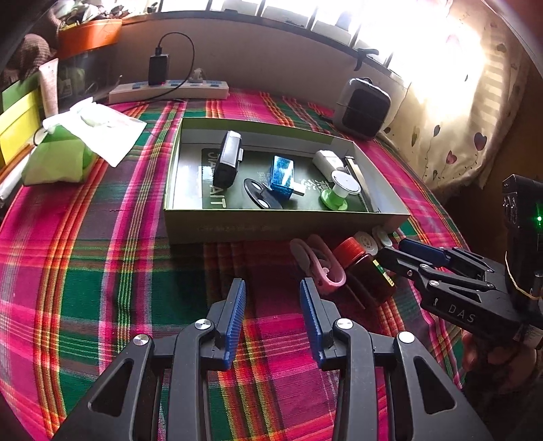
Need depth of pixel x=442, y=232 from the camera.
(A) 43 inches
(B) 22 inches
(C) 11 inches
(C)
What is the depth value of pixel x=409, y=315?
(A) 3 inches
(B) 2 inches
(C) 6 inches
(C)
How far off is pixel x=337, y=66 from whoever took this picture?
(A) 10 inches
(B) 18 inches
(B)
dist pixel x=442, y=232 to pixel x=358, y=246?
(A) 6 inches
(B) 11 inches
(B)
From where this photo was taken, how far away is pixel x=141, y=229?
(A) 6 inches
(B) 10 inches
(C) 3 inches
(A)
